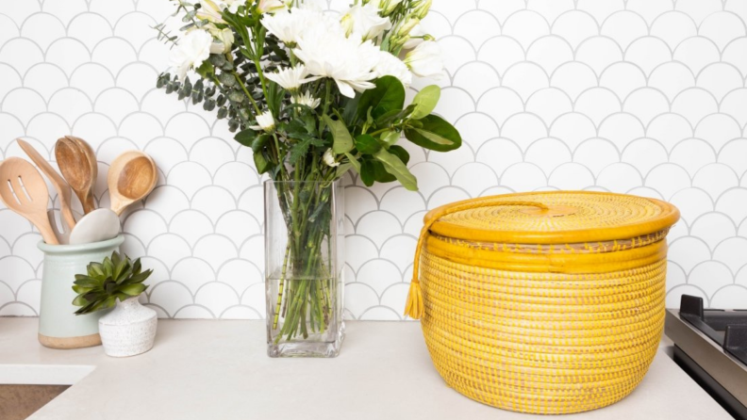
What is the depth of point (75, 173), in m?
1.021
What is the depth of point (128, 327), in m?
0.930
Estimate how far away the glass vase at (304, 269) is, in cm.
89.9
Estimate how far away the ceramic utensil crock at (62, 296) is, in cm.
96.2
